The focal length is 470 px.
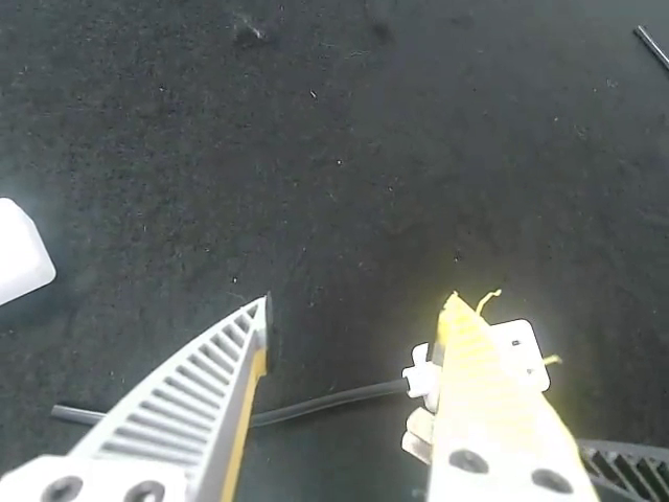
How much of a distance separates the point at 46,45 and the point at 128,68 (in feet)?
0.127

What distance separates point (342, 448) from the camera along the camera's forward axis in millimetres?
184

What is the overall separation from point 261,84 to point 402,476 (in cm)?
19.2

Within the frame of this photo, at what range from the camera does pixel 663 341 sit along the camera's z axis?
234 millimetres

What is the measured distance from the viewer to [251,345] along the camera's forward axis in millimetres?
108

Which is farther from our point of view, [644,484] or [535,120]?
[535,120]

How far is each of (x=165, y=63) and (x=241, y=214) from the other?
90 mm

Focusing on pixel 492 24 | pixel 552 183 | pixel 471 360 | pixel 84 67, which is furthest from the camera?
pixel 492 24

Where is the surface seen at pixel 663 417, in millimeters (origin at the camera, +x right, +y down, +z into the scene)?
(156, 79, 217)

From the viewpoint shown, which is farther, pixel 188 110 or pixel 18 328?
pixel 188 110

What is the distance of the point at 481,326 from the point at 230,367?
2.28 inches

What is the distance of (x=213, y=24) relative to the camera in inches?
9.97

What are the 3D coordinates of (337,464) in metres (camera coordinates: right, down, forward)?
(0.006, 0.084, 0.181)

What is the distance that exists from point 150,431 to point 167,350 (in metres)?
0.105

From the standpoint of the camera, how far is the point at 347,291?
209 mm

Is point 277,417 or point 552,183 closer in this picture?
point 277,417

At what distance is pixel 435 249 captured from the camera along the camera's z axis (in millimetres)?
227

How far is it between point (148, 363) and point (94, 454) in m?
0.108

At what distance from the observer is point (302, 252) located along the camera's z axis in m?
0.212

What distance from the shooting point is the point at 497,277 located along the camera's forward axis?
229 mm

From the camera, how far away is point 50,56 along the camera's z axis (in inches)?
8.81

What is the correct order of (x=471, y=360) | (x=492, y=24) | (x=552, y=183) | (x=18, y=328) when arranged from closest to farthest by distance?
(x=471, y=360), (x=18, y=328), (x=552, y=183), (x=492, y=24)

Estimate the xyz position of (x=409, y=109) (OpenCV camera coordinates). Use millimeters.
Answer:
(47, -73, 259)
